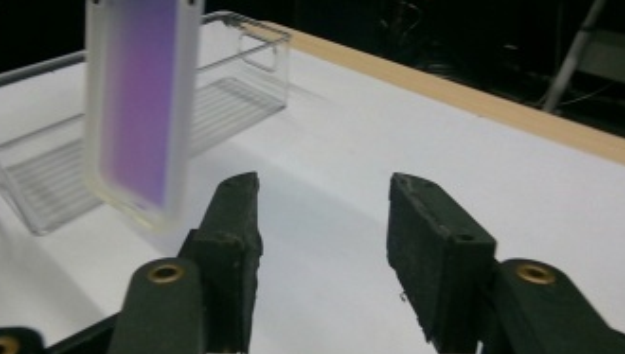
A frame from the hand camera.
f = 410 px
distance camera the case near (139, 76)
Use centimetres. Depth: 18.2 centimetres.
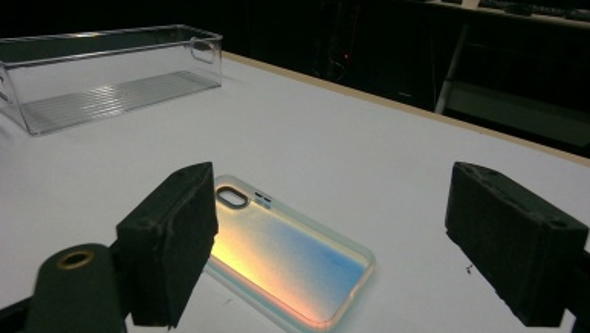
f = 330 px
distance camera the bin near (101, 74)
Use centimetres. Depth: 36.8 centimetres.
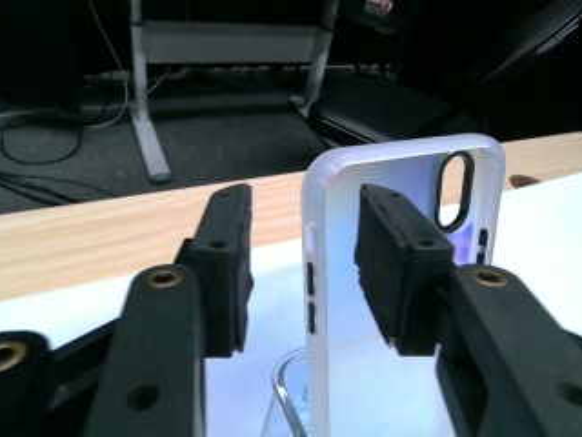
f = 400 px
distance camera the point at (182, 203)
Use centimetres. Depth: 31.4 centimetres.
